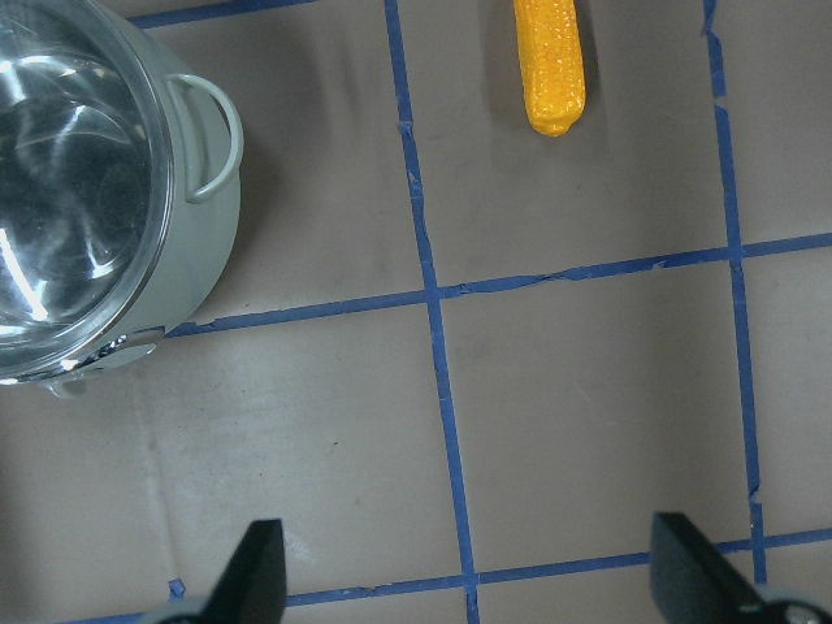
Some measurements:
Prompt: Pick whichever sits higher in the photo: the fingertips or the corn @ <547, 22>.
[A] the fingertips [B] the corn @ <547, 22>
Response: B

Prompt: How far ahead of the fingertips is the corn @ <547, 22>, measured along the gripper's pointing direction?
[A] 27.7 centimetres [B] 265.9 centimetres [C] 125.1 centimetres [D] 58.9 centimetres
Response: A

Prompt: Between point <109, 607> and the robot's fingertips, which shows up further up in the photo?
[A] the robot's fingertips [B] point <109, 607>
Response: A

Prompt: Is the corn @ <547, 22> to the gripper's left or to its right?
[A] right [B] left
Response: A

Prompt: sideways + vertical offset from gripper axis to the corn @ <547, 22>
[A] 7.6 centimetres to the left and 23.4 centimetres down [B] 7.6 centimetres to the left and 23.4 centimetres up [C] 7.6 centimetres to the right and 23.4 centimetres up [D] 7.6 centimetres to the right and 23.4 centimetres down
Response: C

